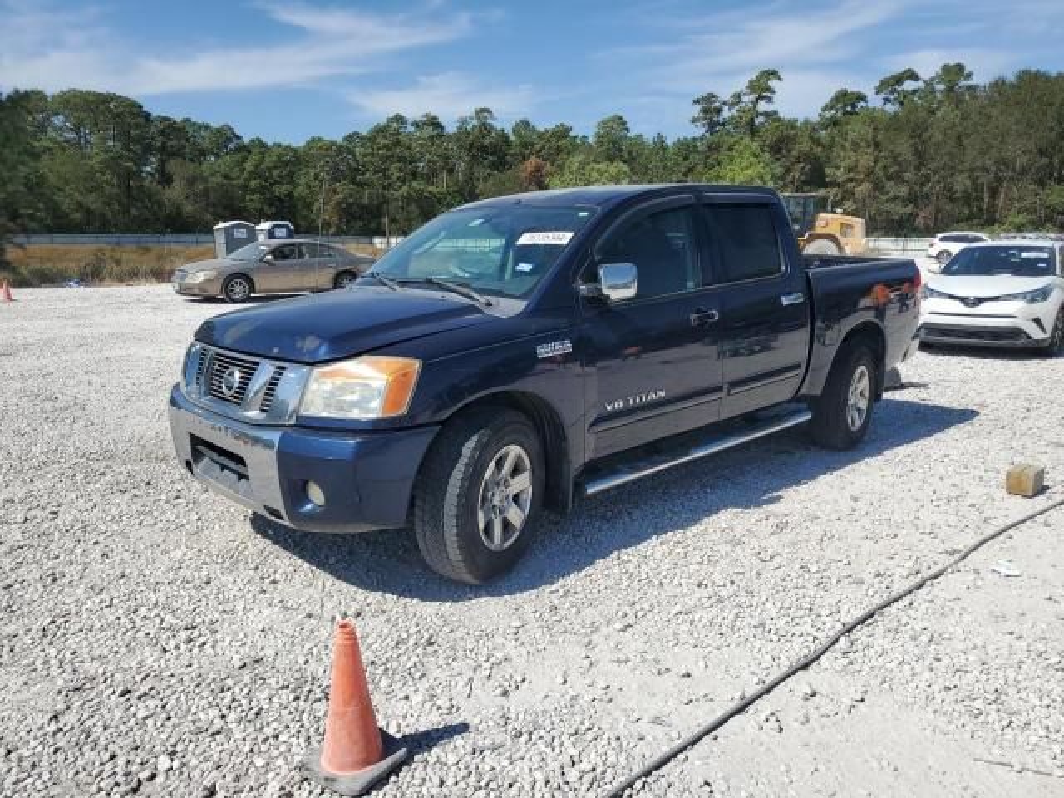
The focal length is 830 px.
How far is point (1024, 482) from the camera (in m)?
5.383
